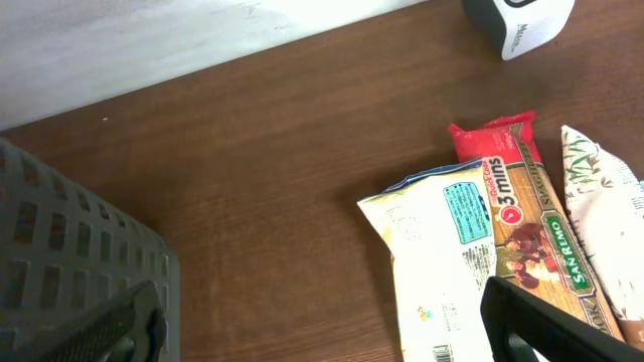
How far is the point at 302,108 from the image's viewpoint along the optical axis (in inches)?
17.74

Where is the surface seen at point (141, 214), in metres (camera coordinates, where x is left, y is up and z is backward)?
(0.239, -0.043, -0.428)

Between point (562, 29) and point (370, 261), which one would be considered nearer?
point (370, 261)

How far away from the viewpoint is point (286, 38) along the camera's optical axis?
0.498 m

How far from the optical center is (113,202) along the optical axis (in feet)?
1.453

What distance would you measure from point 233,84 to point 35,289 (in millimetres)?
366

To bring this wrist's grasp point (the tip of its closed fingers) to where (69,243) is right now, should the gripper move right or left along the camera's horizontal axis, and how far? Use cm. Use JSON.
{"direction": "left", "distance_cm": 17.0}

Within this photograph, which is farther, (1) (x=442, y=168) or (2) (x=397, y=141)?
(2) (x=397, y=141)

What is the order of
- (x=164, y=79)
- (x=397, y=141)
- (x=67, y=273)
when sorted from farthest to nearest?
(x=164, y=79), (x=397, y=141), (x=67, y=273)

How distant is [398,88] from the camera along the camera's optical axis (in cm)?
43.7

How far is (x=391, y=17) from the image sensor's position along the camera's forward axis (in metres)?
0.486

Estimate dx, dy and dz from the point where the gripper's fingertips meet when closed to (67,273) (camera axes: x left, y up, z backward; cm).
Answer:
(16.5, -2.6, -11.6)

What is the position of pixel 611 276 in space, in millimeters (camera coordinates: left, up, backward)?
(-261, -85, -293)

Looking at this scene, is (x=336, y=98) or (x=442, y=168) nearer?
(x=442, y=168)

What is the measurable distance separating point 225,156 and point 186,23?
0.191m

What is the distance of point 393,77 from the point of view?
1.460ft

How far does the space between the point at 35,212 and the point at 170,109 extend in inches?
12.75

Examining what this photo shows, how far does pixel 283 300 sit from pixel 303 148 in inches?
7.37

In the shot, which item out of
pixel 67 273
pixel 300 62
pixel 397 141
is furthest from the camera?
pixel 300 62

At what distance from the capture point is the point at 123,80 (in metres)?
0.505

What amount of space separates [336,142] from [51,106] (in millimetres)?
468

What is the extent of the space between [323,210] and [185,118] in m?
0.254

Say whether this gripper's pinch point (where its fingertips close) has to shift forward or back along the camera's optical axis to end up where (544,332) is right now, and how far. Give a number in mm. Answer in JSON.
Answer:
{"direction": "back", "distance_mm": 26}

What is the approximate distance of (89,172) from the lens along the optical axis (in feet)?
1.540

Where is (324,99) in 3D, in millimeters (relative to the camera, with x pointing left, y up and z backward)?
(-2, 114, -451)

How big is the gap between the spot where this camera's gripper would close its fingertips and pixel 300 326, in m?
0.278

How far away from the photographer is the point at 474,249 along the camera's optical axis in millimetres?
307
